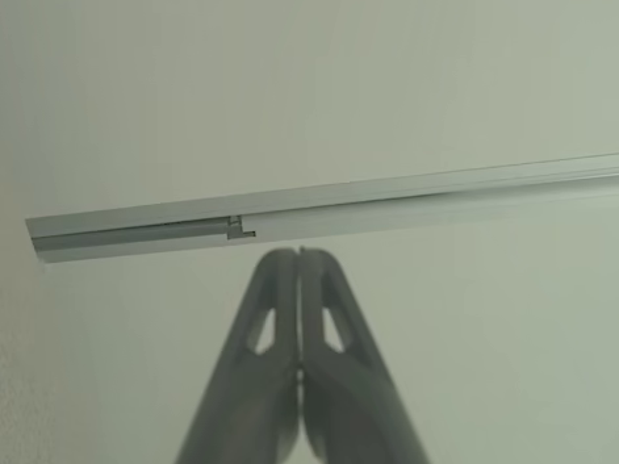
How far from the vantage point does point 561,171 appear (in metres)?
0.805

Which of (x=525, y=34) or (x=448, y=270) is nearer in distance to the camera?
(x=525, y=34)

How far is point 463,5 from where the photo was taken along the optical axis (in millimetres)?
676

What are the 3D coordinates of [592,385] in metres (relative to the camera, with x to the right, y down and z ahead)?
(0.443, 0.241, 1.013)

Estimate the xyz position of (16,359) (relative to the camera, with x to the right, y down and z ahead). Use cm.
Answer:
(-17.1, 7.4, 37.2)

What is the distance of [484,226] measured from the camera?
83.6cm

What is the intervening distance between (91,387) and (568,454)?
78.3 centimetres

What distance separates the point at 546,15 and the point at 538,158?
0.577 ft

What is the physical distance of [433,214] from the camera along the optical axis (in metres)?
0.819

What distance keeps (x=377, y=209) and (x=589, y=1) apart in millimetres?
332

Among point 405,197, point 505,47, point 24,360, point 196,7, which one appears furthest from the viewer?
point 405,197

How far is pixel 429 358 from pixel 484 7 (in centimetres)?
49.8

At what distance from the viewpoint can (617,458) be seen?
1.112 metres

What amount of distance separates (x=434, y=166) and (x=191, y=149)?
0.289 m

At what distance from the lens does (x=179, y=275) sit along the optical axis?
81.9 centimetres

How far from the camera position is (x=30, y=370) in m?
0.391

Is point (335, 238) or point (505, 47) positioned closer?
point (505, 47)

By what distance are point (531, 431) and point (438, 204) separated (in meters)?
0.477

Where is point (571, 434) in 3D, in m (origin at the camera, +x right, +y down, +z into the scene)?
(0.431, 0.334, 1.066)

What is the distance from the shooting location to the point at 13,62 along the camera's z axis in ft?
2.119

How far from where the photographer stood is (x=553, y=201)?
0.829 m

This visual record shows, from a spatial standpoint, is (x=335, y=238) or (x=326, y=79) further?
(x=335, y=238)

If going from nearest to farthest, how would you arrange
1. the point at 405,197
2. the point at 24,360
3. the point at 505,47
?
the point at 24,360, the point at 505,47, the point at 405,197
